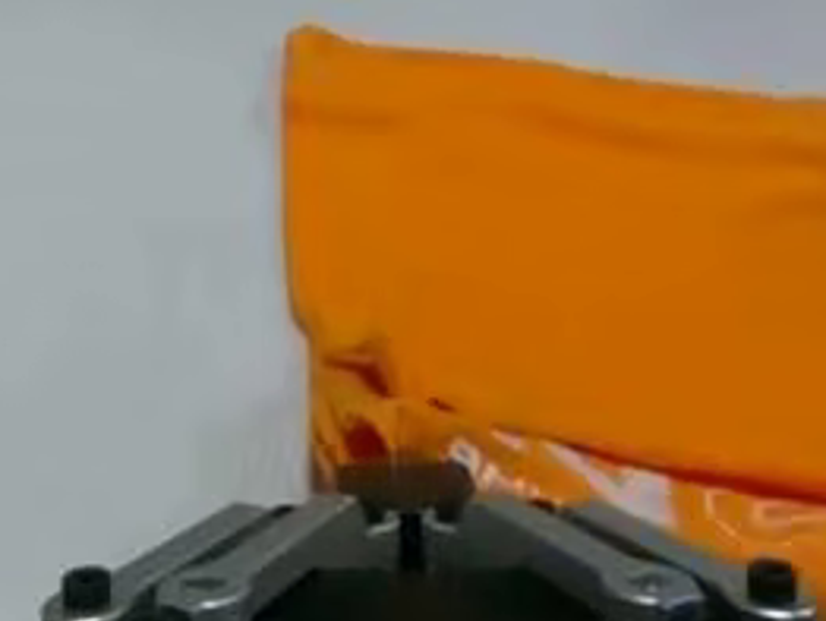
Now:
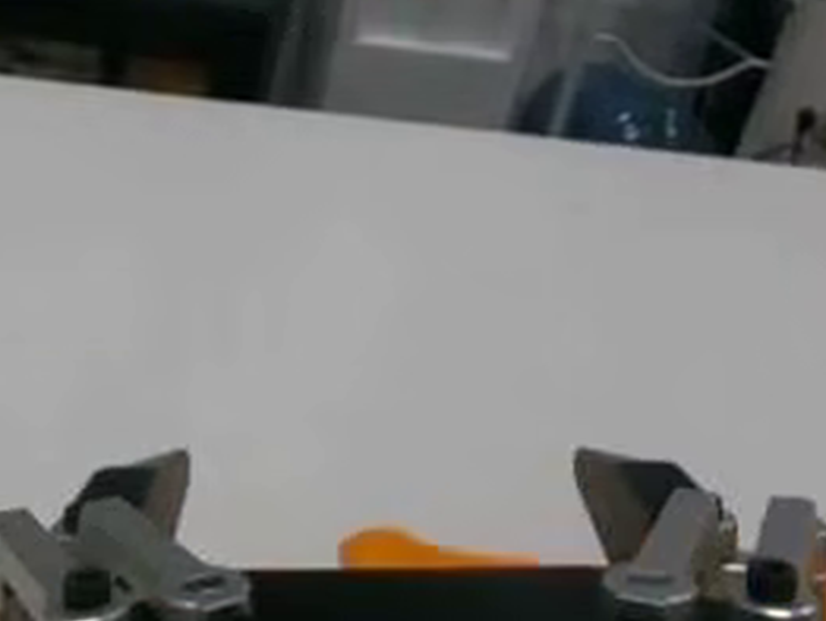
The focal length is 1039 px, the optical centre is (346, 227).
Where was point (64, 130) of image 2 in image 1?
out of view
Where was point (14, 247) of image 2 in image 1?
out of view
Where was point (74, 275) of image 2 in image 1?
out of view
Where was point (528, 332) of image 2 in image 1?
out of view
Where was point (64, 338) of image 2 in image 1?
out of view
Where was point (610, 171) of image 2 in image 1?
out of view
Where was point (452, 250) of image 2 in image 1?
out of view
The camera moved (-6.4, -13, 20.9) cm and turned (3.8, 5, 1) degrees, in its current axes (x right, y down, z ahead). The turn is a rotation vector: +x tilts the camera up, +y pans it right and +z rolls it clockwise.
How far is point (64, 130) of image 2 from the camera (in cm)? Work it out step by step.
Same point in image 1: out of view, so can't triangulate
Depth by eye ~ 43.4 cm
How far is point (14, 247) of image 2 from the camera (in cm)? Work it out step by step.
Same point in image 1: out of view, so can't triangulate
Depth by eye ~ 35.9 cm
